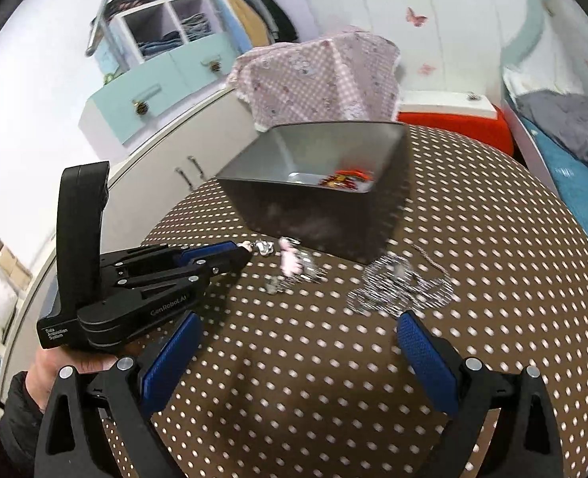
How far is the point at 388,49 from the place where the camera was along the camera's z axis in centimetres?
92.9

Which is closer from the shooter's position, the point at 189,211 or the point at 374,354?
the point at 374,354

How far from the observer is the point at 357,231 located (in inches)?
5.89

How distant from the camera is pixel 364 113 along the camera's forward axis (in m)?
0.78

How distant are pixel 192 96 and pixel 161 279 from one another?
3.276ft

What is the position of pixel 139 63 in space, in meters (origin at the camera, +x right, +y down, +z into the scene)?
(-0.588, -0.667, 0.608)

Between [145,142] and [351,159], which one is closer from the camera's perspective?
[351,159]

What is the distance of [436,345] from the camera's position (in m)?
0.07

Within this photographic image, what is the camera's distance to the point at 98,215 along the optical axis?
10.0 cm

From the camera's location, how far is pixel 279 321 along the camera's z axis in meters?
0.17

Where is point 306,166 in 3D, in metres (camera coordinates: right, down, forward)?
(0.014, -0.081, 0.266)

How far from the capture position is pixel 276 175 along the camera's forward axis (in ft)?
0.87

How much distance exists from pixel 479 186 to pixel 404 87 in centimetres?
146.1

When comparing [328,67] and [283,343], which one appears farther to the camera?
[328,67]

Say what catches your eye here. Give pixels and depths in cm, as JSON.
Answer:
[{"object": "red-and-white box", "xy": [454, 121], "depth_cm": 93.5}]

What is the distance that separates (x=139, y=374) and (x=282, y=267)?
14.1cm

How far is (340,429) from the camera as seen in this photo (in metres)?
0.10

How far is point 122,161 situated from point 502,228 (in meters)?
1.04
